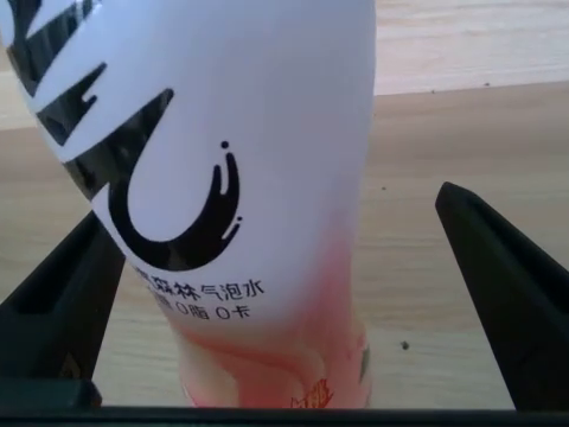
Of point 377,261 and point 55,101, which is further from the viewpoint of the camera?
point 377,261

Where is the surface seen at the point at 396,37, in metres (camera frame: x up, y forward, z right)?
(0.160, 0.357, 0.101)

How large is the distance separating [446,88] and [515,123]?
0.250 feet

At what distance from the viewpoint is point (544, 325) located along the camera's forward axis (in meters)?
0.079

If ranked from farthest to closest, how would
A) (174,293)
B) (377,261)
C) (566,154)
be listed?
(566,154) → (377,261) → (174,293)

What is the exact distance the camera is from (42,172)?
394 mm

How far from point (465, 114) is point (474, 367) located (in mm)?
260

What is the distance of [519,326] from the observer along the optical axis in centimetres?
8.7

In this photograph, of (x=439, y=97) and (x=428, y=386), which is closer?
(x=428, y=386)

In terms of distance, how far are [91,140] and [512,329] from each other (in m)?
0.094

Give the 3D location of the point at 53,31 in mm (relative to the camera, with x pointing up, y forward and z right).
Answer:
(24, 48, -30)

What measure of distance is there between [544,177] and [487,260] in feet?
0.732

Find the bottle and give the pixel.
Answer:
[238, 203]

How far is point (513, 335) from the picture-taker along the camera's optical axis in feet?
0.292

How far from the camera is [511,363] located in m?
0.090

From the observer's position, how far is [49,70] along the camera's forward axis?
0.052 m

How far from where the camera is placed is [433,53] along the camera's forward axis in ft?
1.193

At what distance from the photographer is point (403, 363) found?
175 mm
